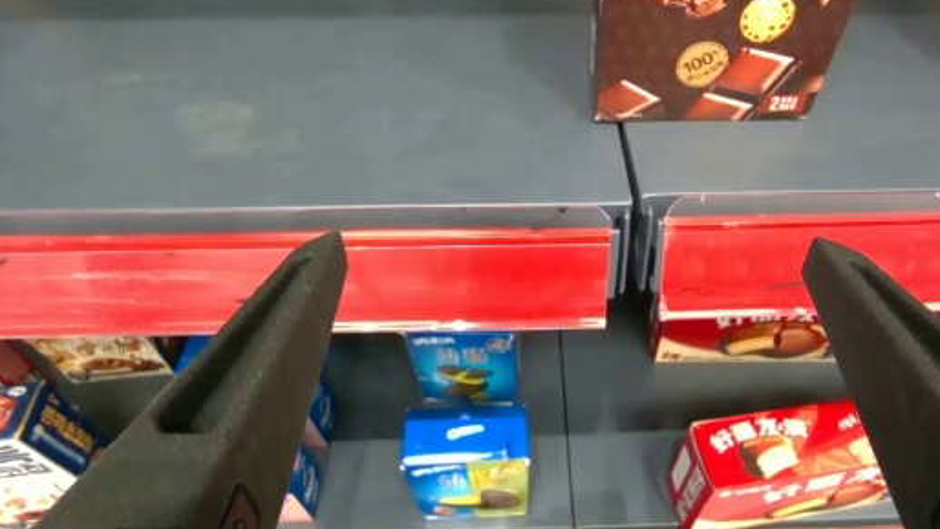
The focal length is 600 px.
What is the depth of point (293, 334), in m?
0.095
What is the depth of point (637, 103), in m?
0.240
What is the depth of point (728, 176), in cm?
22.8
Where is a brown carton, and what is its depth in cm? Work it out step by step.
Position in the image: (732, 26)
Endpoints: (595, 32), (842, 32)
Apparent span = 842 - 595 = 247 px
True span ≈ 9.1 cm
Distance from the camera = focal length · true span / apparent span = 600 · 9.1 / 247 = 22.1 cm
